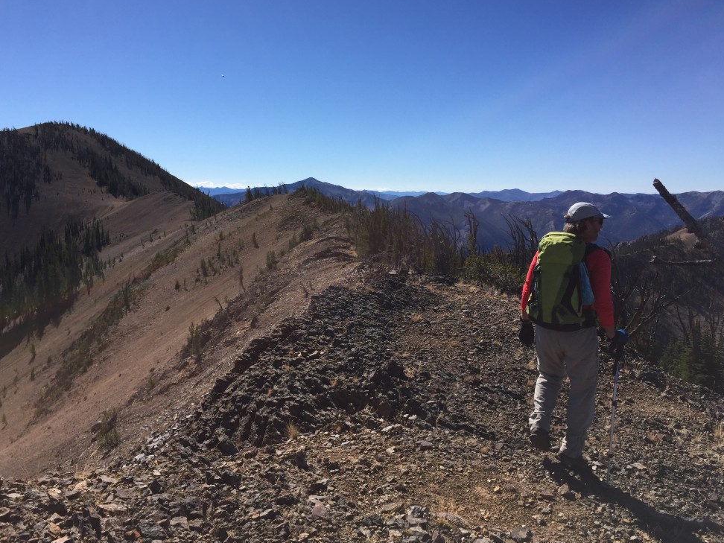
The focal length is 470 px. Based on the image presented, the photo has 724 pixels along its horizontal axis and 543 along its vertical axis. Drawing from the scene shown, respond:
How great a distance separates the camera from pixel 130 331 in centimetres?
1387

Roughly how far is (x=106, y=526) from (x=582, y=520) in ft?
10.2

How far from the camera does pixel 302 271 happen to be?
10.5 m

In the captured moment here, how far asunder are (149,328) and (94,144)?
75.7 metres

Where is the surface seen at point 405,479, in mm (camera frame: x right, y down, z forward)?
(332, 1584, 3639)

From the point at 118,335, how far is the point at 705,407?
13977 millimetres

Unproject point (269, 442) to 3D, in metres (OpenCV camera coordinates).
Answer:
(-0.85, 1.57, 4.37)

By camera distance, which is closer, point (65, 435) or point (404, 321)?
point (404, 321)

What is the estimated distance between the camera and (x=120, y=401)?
857 cm

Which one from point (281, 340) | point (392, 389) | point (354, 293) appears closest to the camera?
point (392, 389)

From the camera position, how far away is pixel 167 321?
519 inches

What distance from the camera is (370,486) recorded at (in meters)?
3.55

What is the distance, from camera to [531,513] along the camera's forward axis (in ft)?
10.9

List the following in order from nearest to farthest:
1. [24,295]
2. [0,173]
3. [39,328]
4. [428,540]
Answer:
[428,540]
[39,328]
[24,295]
[0,173]

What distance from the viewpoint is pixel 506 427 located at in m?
4.59

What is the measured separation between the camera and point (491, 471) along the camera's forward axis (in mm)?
3830

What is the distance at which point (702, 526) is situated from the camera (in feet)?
10.8

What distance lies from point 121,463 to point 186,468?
127 centimetres

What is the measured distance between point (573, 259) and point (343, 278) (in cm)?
535

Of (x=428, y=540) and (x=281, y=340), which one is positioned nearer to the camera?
(x=428, y=540)

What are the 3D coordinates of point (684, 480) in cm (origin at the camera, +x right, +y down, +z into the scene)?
(265, 172, 395)

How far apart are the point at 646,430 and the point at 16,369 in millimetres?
18189

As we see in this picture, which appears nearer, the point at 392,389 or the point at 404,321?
the point at 392,389
